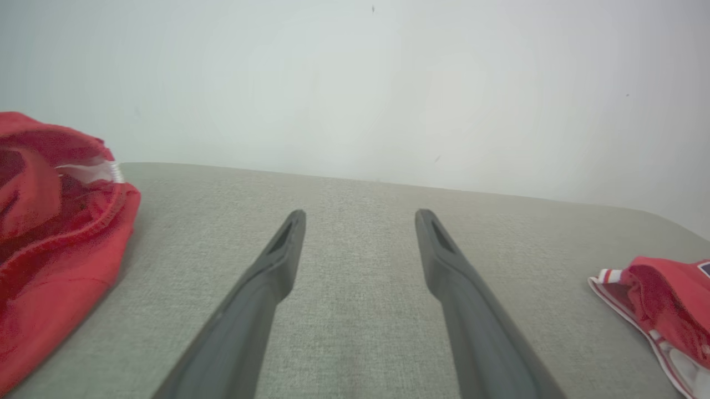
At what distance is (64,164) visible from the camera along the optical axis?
0.179m

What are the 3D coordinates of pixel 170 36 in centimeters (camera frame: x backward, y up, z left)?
(-42.7, 28.9, 30.5)

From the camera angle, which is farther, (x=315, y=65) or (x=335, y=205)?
(x=315, y=65)

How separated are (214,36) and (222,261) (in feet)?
1.359

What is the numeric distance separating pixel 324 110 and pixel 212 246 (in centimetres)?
35.8

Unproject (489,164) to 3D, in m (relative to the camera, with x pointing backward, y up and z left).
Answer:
(-0.587, 0.102, -0.293)

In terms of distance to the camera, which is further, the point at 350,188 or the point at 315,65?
the point at 315,65

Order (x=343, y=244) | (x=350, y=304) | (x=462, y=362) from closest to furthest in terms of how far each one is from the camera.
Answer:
(x=462, y=362) < (x=350, y=304) < (x=343, y=244)

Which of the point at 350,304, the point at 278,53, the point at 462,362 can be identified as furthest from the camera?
the point at 278,53

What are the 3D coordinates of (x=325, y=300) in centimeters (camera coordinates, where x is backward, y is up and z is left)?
(-19.9, -6.6, 2.3)

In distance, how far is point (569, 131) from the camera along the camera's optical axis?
1.835 feet

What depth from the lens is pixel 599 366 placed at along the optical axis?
184 millimetres

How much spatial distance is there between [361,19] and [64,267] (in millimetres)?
489

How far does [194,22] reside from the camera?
16.58 inches

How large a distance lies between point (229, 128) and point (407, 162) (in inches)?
14.15

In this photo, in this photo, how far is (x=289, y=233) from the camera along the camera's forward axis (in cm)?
9.5

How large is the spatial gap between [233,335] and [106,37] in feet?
2.006

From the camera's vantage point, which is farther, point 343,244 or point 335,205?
point 335,205

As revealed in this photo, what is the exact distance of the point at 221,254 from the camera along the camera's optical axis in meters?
0.224

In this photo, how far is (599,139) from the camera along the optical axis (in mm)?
575

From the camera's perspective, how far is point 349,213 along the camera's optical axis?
304 mm

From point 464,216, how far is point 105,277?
0.351 meters

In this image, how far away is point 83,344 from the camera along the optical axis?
0.150 meters
